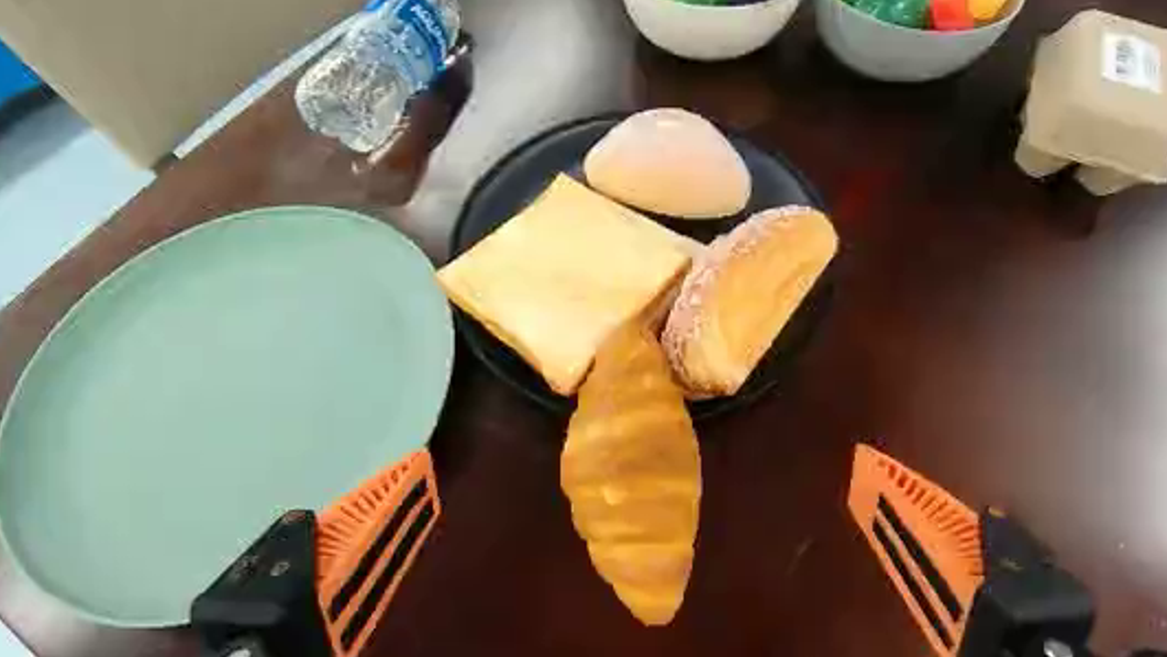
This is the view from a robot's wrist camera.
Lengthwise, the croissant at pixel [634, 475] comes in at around one hundred forty-two millimetres.
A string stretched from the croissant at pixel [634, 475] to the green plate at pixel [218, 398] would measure two hundred fifty-nine millimetres.
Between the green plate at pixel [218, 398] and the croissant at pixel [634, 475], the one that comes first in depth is the croissant.
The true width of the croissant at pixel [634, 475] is sixty-six millimetres.
